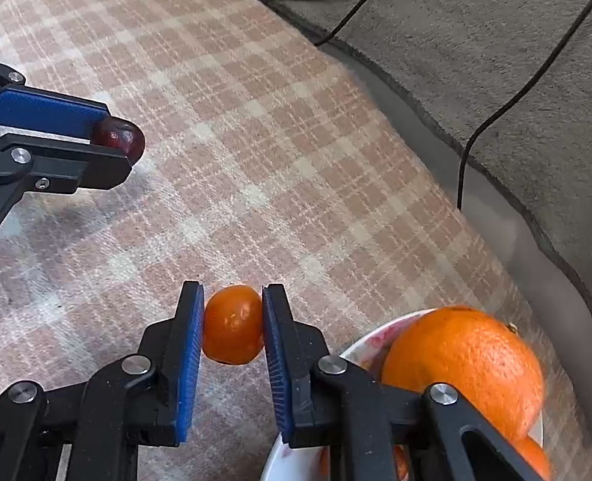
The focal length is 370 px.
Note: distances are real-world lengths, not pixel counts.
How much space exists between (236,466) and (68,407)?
10.4 centimetres

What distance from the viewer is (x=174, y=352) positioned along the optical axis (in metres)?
0.085

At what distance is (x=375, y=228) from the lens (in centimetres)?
21.6

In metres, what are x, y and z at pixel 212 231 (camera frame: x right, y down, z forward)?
(-0.041, -0.004, 0.179)

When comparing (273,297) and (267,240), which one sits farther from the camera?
(267,240)

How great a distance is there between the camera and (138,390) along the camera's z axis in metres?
0.073

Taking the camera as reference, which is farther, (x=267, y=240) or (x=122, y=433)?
(x=267, y=240)

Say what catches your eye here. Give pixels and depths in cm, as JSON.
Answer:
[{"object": "small mandarin", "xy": [234, 324], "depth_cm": 11.8}]

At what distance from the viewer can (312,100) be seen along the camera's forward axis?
0.235m

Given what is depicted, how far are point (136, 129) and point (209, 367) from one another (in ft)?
0.358

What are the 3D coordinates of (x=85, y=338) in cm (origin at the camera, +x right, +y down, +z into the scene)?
(-8.9, 4.5, 13.9)

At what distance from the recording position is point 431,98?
241 mm

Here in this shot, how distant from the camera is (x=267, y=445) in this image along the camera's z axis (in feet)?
0.495

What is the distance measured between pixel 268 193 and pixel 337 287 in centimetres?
6.2

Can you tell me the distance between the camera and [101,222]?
0.160m

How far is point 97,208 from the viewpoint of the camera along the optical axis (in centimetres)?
16.1

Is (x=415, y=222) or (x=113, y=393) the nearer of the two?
(x=113, y=393)

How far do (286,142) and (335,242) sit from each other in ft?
0.218
